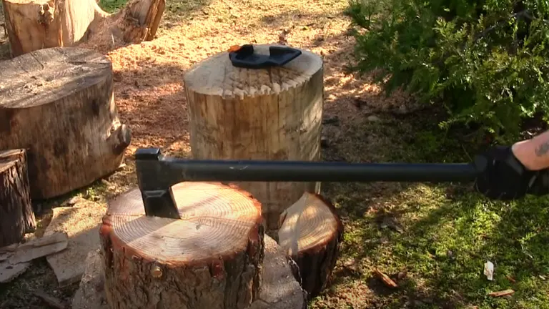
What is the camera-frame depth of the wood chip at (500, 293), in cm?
331.1
